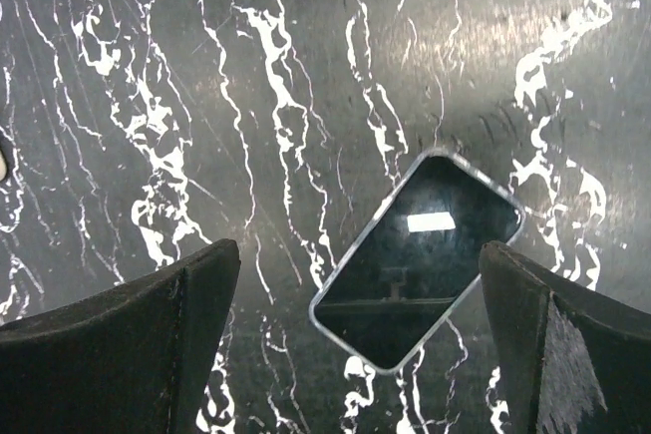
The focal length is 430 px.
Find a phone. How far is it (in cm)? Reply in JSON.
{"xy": [404, 278], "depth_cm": 28.5}
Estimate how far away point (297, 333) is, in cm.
31.8
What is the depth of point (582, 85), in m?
0.233
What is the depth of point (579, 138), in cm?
24.0
